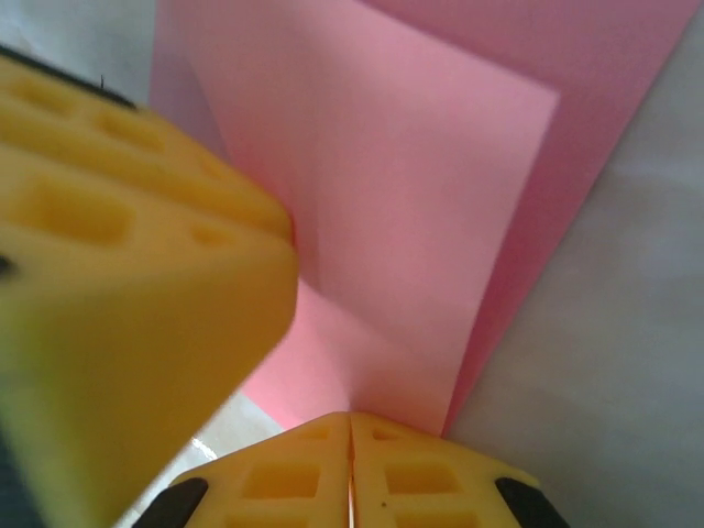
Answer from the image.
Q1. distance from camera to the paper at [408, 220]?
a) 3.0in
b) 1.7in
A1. a

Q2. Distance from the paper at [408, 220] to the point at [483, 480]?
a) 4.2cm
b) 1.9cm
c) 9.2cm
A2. a

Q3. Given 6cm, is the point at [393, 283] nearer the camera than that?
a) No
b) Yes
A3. a

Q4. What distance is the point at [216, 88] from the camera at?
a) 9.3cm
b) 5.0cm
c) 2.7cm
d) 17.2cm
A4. a

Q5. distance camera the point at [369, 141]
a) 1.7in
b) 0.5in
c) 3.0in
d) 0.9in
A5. c

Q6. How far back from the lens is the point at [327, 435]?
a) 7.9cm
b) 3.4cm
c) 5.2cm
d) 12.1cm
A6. a

